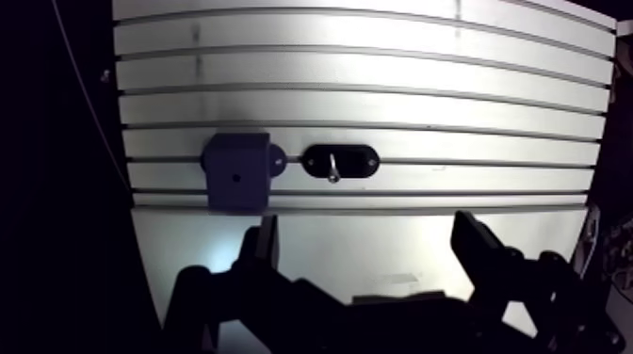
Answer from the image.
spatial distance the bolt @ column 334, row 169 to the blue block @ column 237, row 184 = 4.8 inches
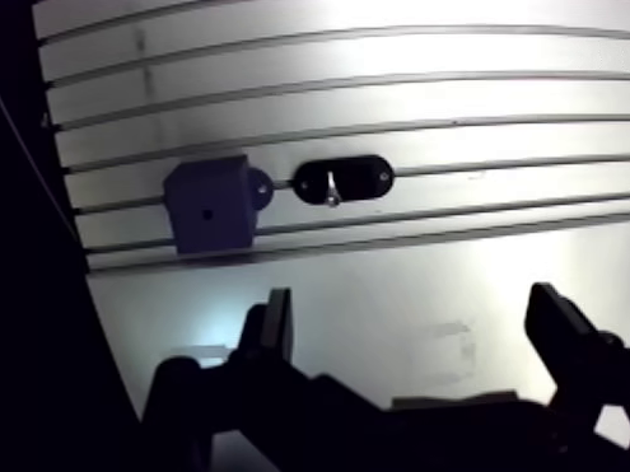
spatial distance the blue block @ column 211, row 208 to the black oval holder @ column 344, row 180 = 5.5 inches
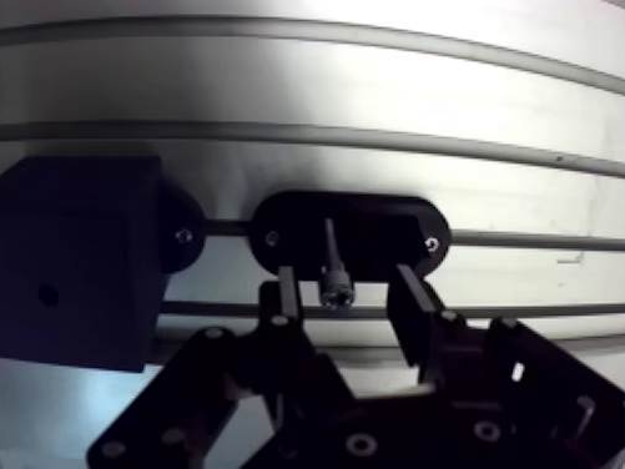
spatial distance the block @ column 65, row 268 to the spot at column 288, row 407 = 4.4 inches
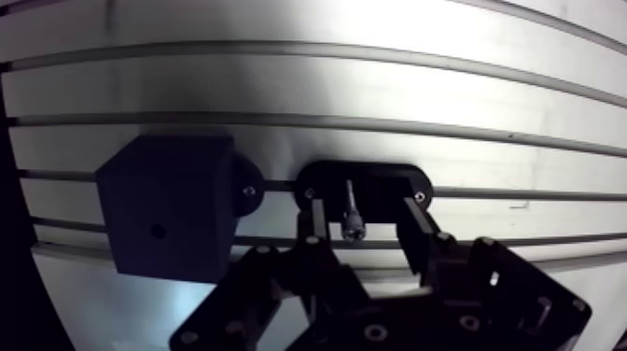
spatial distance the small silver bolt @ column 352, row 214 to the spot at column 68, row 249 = 10.5 inches
